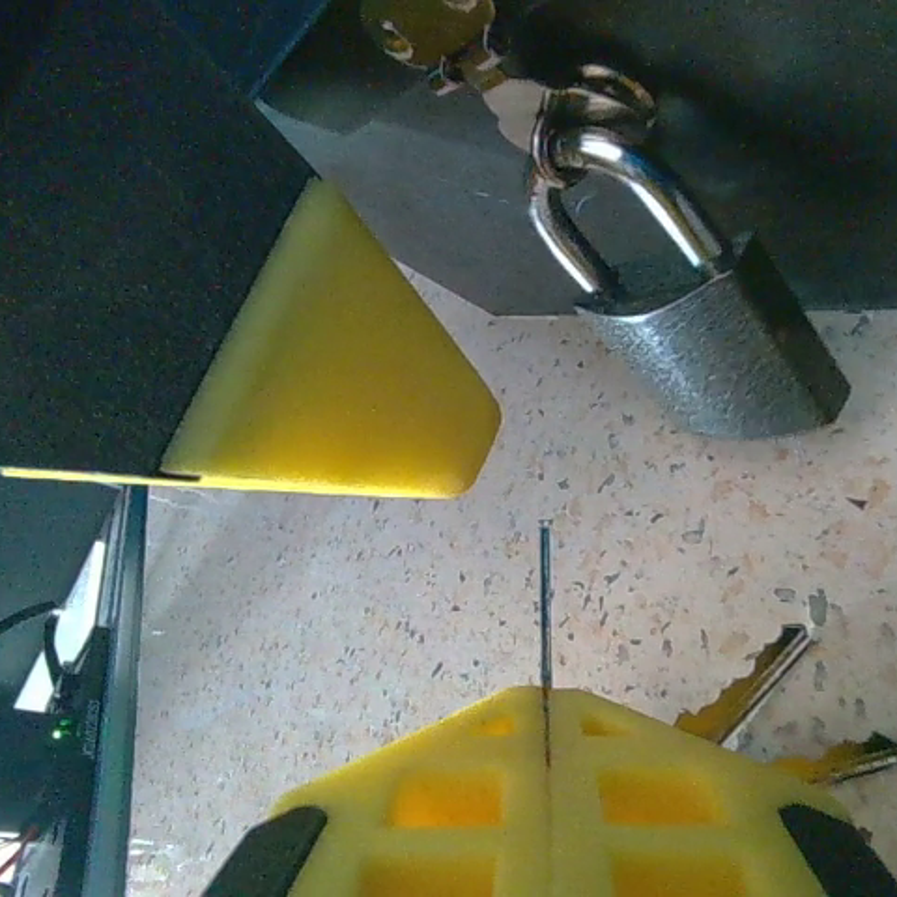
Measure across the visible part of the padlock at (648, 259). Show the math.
Actual span ≈ 5.5 cm
Edge pixels: (533, 141), (814, 429)
Span in pixels = √((814 - 533)² + (429 - 141)²) = 402 px
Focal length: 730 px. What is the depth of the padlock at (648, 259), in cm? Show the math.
Depth = focal length × actual span / span in pixels = 730 × 5.5 / 402 = 10.0 cm
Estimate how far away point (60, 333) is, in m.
0.065
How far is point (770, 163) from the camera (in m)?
0.091
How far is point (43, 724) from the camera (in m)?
0.395
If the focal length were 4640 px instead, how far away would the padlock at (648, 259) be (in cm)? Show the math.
Depth = focal length × actual span / span in pixels = 4640 × 5.5 / 402 = 63.5 cm
